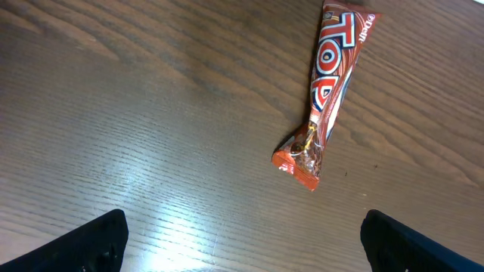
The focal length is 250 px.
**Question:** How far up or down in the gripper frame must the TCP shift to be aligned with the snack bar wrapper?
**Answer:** Offset is 0.068 m up.

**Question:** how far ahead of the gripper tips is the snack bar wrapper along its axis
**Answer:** Approx. 0.164 m.

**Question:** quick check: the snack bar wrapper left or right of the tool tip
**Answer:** It's right for the snack bar wrapper.

